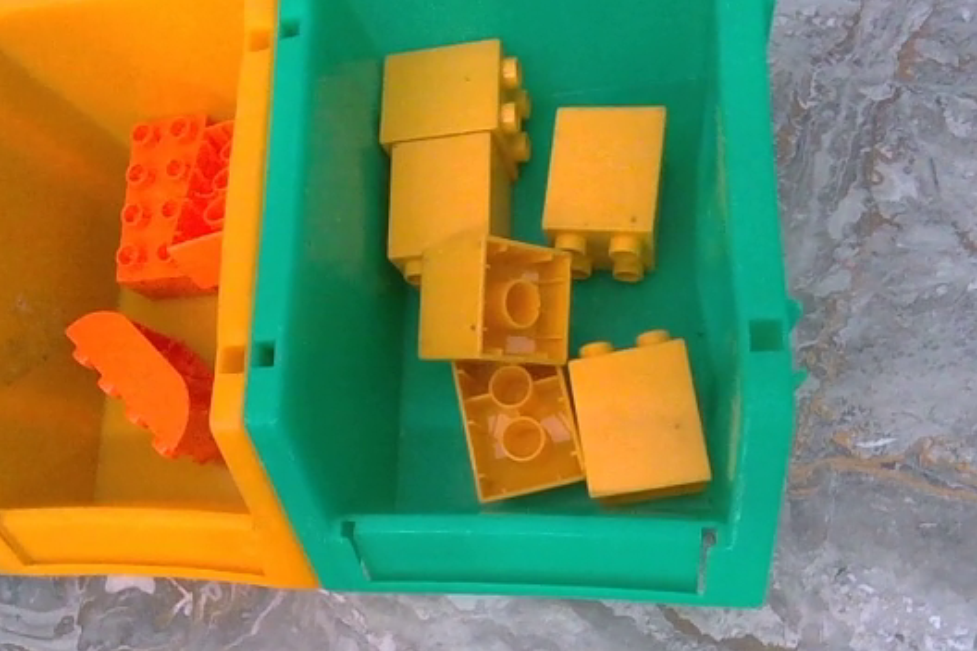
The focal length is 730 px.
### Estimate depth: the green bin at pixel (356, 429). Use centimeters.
about 20.6 centimeters

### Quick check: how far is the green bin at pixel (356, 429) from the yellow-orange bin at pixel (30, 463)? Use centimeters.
about 12.2 centimeters

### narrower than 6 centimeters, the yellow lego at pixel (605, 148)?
yep

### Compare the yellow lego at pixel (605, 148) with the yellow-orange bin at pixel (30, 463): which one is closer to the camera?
the yellow lego

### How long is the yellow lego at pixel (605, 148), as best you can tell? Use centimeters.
about 4.6 centimeters

